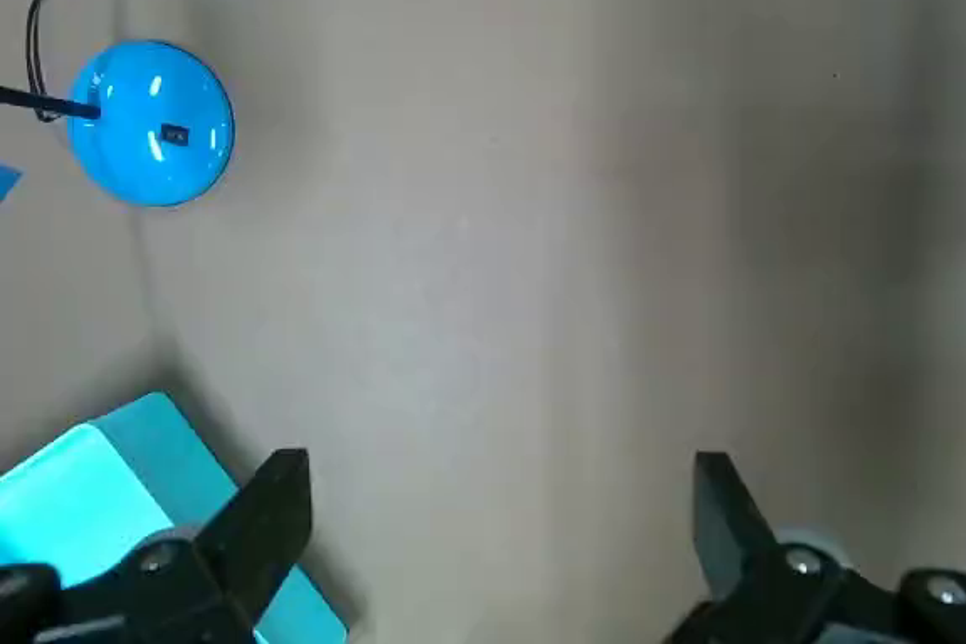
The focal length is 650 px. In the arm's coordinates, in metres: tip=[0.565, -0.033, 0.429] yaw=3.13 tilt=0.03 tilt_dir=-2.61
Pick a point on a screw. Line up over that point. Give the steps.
Screw: at (943, 585)
Where the gripper would land: (528, 251)
Error right in the image ≈ 0.064 m
Error up in the image ≈ 0.011 m (as if seen from straight overhead; perspective puts the point's pixel below the landing spot)
Image right, in the arm's axes = (cos(yaw), sin(yaw)) = (cos(3.13), sin(3.13)) = (-1.000, 0.012)
Image up, in the arm's axes = (-sin(yaw), cos(yaw)) = (-0.012, -1.000)
Move = error right × image right + error up × image up = 0.064 × (-1.000, 0.012) + 0.011 × (-0.012, -1.000) = (-0.064, -0.010) m
New position = tip + move = (0.565, -0.033) + (-0.064, -0.010) = (0.501, -0.043) m
Distance to move = √((-0.064)² + (-0.010)²) = 0.065 m
Already lined up (within 0.02 m)? 0.065 ≥ 0.02, so no
